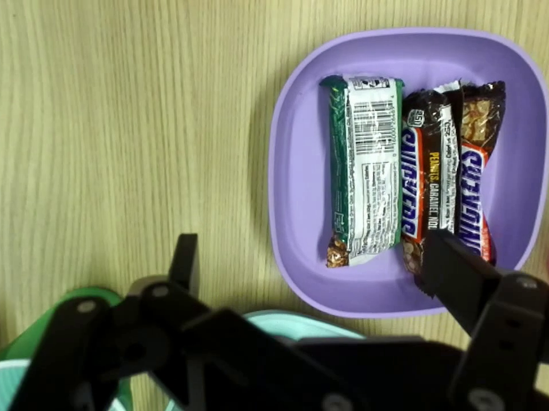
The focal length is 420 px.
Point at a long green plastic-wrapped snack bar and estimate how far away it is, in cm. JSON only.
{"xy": [365, 106], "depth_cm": 25.7}
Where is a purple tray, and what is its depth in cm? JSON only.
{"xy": [426, 56], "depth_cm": 27.5}
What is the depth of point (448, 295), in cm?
14.0
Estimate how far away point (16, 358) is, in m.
0.175
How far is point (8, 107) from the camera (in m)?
0.260
